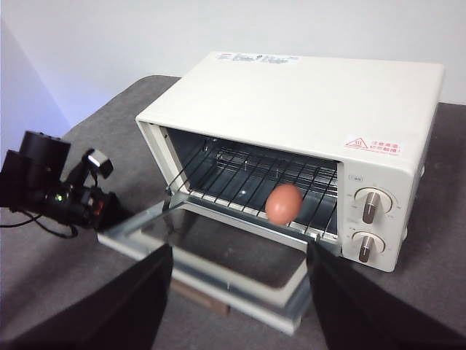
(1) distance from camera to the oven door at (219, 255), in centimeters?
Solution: 50.9 centimeters
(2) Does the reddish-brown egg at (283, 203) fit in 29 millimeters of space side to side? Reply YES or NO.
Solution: NO
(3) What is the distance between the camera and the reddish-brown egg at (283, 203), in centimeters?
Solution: 42.8 centimeters
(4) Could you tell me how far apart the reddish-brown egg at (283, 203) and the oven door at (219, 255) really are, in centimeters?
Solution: 14.9 centimeters
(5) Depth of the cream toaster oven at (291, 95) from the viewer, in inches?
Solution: 16.7 inches
